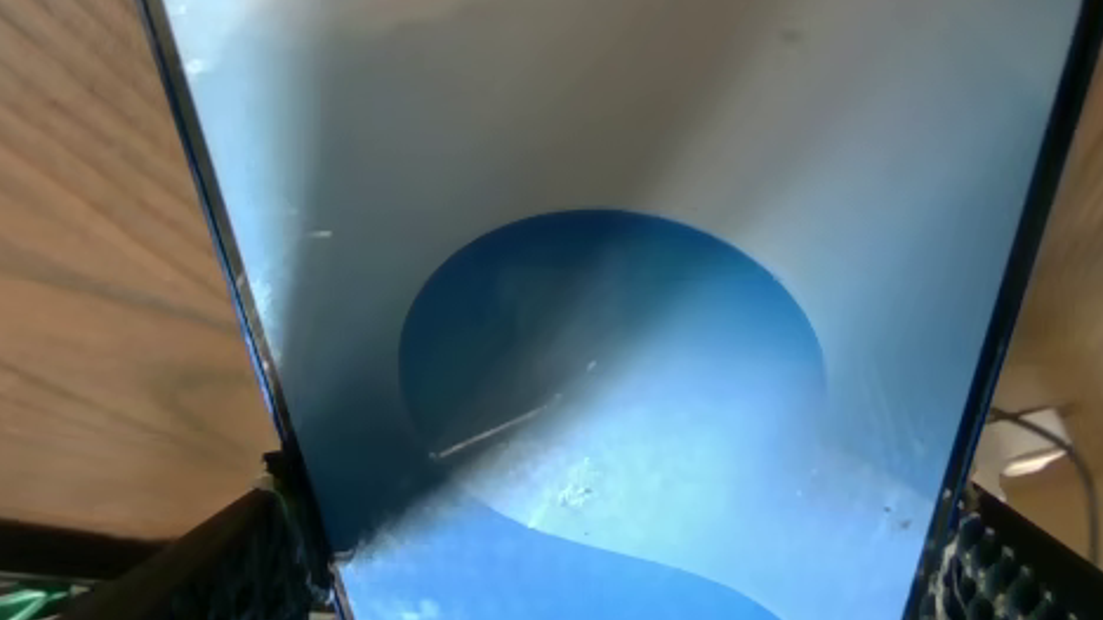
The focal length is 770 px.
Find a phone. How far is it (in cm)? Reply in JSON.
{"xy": [630, 114], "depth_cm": 6.5}
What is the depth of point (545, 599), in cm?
9.2
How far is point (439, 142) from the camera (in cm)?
6.7
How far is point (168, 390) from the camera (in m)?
0.252
